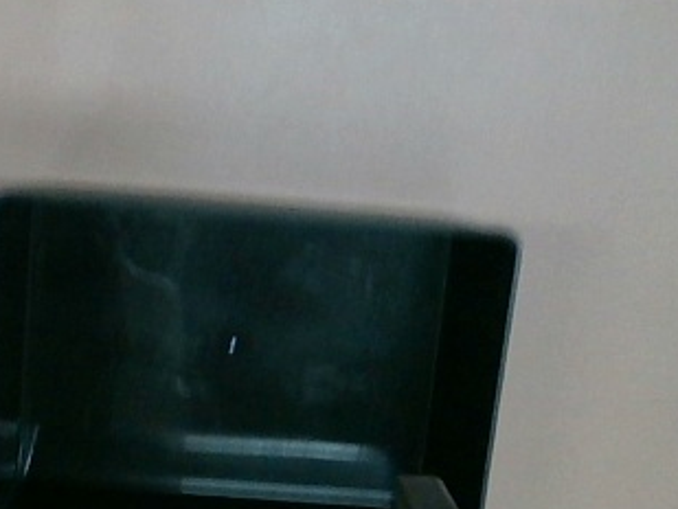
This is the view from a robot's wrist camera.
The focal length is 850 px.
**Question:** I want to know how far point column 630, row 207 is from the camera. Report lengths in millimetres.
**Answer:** 656 millimetres

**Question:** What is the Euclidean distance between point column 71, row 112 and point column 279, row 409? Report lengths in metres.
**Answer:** 0.267 metres

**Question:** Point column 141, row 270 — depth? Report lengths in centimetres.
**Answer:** 60.4 centimetres

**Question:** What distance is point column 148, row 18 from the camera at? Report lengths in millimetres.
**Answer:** 566 millimetres

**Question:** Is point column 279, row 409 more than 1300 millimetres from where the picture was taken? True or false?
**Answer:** False

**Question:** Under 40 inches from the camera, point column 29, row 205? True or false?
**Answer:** True

